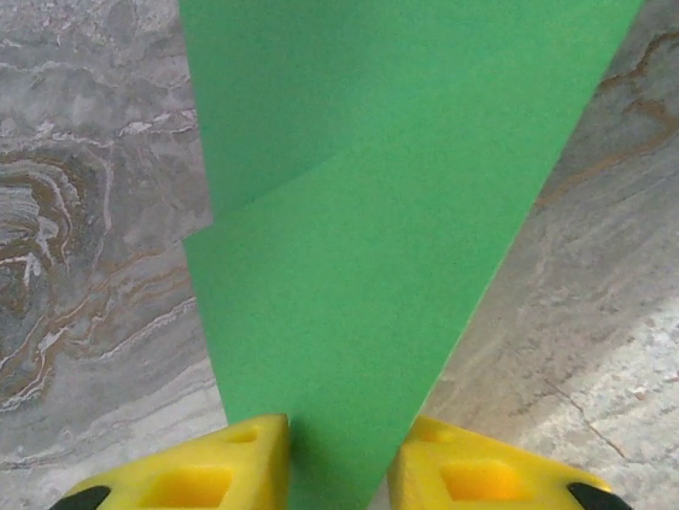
What's the distance to the green paper sheet located at [370, 212] from the camera position? A rough figure will do. Write numbers in words.

Nine centimetres

What's the distance to the point at [367, 170] from the camera position? A rough figure will do. Write numbers in words.

Nine centimetres

What's the distance to the point at [41, 451] from the camera position? A rough figure will do. Write numbers in words.

Thirteen centimetres

